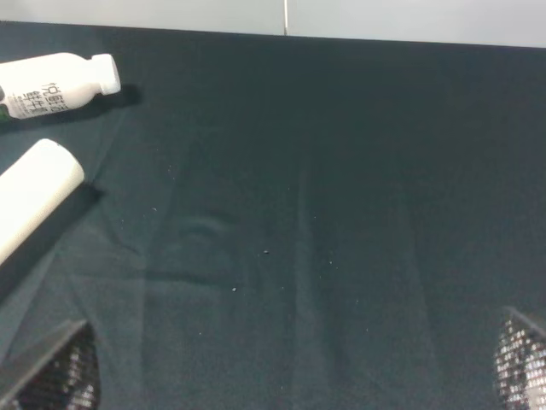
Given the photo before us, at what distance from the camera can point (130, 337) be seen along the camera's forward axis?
15.55 inches

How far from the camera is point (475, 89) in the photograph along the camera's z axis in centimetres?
56.7

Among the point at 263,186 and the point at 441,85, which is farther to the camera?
the point at 441,85

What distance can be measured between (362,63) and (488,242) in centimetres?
26.7

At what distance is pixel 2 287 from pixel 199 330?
0.554 feet

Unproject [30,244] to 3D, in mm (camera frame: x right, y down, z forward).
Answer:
(-211, 33, 453)

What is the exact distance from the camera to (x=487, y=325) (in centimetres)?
39.1

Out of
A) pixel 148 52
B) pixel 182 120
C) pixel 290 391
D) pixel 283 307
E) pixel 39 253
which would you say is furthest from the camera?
pixel 148 52

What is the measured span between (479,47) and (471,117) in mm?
127

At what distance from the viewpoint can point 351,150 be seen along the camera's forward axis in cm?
51.3

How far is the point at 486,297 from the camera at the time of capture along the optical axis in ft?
1.333

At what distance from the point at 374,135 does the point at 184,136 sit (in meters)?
0.194

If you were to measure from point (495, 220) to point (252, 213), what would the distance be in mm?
211

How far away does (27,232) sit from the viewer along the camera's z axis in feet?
1.457

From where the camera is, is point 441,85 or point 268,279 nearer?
point 268,279

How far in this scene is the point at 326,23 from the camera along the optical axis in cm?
62.3

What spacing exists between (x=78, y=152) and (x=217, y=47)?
0.219 m

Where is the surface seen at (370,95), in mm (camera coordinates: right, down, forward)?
(104, -120, 567)

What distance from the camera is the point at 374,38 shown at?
2.066 feet

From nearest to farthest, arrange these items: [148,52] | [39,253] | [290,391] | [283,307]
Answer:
[290,391] → [283,307] → [39,253] → [148,52]

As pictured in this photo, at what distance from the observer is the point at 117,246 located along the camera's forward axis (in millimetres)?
449

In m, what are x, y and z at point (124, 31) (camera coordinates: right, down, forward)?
(-0.191, -0.222, 0.666)

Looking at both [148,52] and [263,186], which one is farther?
[148,52]
